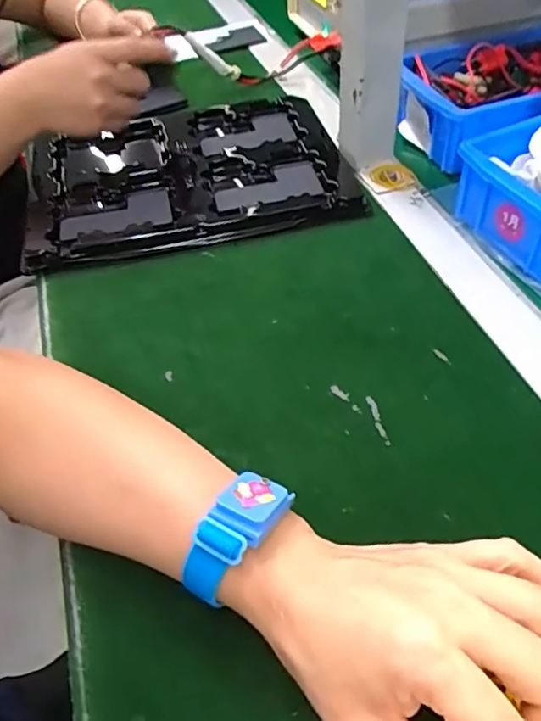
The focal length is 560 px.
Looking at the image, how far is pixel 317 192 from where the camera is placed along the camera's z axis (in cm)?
48.8

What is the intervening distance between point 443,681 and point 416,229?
37.7cm

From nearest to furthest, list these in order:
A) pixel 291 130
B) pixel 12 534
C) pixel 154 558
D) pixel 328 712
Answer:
pixel 328 712, pixel 154 558, pixel 291 130, pixel 12 534

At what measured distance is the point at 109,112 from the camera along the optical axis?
0.523 metres

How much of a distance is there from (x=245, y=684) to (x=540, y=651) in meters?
0.132

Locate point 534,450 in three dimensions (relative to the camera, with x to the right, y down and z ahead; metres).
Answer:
(0.156, 0.053, 0.331)

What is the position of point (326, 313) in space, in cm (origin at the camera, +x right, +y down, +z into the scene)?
(4.1, -3.5, 41.7)

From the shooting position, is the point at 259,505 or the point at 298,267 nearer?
the point at 259,505

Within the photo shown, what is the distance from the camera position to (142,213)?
18.88 inches

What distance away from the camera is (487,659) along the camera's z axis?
0.202 m

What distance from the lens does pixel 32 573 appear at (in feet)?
3.641

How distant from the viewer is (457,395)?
0.361 meters

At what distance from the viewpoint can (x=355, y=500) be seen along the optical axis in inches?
12.54

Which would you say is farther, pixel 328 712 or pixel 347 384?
pixel 347 384

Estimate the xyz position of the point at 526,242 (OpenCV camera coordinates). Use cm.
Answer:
(18.8, -8.7, 41.2)

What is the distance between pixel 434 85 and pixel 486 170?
131 mm

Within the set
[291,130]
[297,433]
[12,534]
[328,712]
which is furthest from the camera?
[12,534]

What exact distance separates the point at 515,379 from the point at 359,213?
0.649 ft

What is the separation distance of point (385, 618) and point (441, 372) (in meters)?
0.201

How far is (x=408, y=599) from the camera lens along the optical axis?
21.1 cm

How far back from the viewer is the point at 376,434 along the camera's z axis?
344 millimetres
